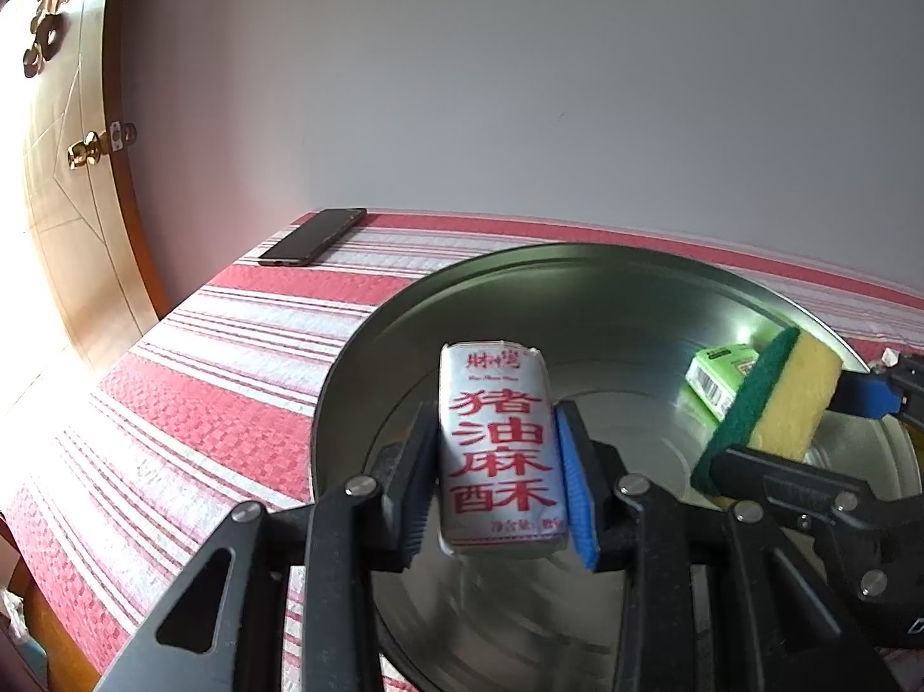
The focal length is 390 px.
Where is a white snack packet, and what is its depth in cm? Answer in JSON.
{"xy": [502, 485], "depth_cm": 9.1}
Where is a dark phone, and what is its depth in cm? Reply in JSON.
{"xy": [330, 225], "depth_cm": 43.5}
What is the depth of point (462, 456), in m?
0.098
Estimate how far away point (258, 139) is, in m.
0.471
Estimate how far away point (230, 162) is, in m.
0.495
